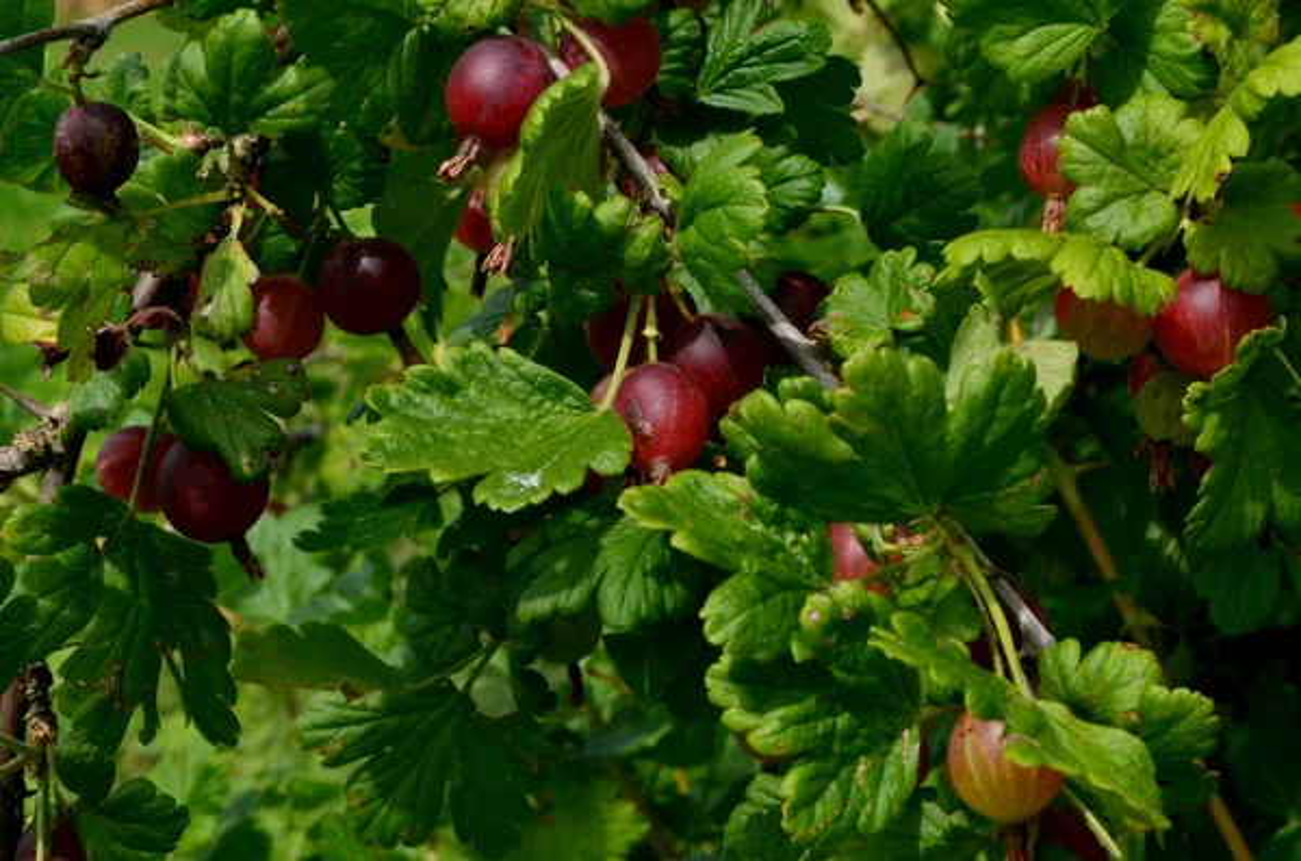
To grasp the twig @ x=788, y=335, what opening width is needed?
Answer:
Around 0.3 cm, I'd say.
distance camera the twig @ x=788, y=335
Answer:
It's about 41.1 cm away.
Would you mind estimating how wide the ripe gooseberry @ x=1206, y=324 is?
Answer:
I'd say 1.9 cm.
